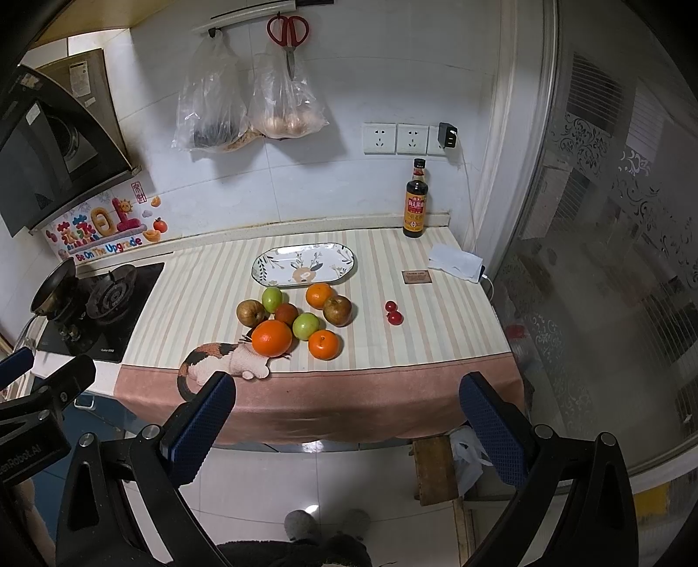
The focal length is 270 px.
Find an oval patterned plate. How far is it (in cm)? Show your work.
Location: (303, 265)
Edges: (251, 271), (357, 260)
Size in the image = √((357 − 251)² + (271 − 260)²) = 107 px
True size ≈ 28.6 cm
Depth = focal length × true size ÷ size in the image = 270 × 28.6 ÷ 107 = 72.2 cm
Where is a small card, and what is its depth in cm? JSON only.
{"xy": [415, 277], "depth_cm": 69.4}
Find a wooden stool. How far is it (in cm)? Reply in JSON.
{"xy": [434, 469], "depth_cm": 81.1}
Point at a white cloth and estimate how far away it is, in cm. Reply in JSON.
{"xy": [456, 261], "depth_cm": 70.1}
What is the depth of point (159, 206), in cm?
70.5
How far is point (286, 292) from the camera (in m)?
0.675
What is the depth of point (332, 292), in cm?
62.2
